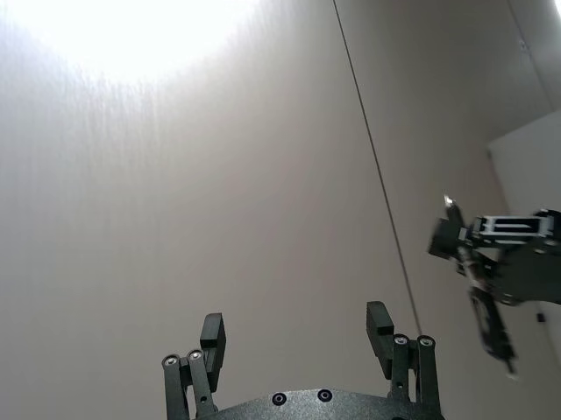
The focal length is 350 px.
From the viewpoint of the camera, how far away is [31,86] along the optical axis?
38.9 centimetres

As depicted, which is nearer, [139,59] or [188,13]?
[139,59]

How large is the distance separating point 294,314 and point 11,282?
31.9 cm

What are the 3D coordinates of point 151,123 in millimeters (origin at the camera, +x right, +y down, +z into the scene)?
(-170, -105, 447)

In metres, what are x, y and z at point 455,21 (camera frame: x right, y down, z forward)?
(0.545, -0.578, 1.074)

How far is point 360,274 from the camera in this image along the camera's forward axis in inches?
21.66

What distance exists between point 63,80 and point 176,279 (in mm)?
274

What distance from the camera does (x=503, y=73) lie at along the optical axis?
113.5 cm

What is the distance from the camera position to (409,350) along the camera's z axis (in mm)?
158

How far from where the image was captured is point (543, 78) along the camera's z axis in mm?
1299

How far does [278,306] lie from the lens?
46.0 centimetres

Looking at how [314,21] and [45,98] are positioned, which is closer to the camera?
[45,98]

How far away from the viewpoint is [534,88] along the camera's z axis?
123.6cm

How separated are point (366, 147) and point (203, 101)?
0.319 m

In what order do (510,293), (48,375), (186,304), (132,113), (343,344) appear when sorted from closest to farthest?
(510,293) → (48,375) → (186,304) → (132,113) → (343,344)

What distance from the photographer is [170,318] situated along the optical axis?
386mm

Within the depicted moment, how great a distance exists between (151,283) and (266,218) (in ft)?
0.580
